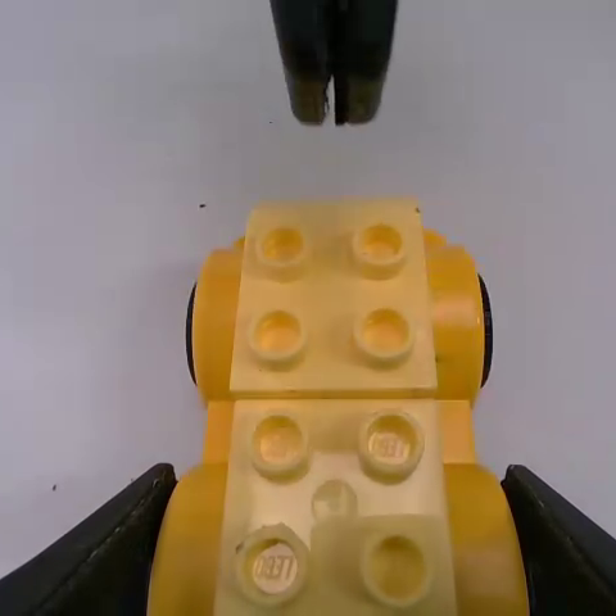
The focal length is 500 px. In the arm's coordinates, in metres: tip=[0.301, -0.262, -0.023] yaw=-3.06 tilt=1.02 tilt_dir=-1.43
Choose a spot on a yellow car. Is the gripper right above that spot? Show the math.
Yellow car: pixel (333, 293)
Spot straight below the gripper: (334, 494)
Gap right in the picture ≈ 0.003 m
Gap up in the picture ≈ 0.027 m
Picture right, in the arm's axes = (cos(yaw), sin(yaw)) = (cos(-3.06), sin(-3.06)) = (-0.997, -0.082)
Picture up, in the arm's axes = (-sin(yaw), cos(yaw)) = (0.082, -0.997)
Move = gap right * picture right + gap up * picture up = 0.003 * (-0.997, -0.082) + 0.027 * (0.082, -0.997) = (-0.001, -0.027) m
Target = tip + move = (0.301, -0.262) + (-0.001, -0.027) = (0.300, -0.289) m
Distance to move = sqrt((-0.001)^2 + (-0.027)^2) = 0.027 m
Lined up (within 0.02 m)? 0.027 >= 0.02, so no
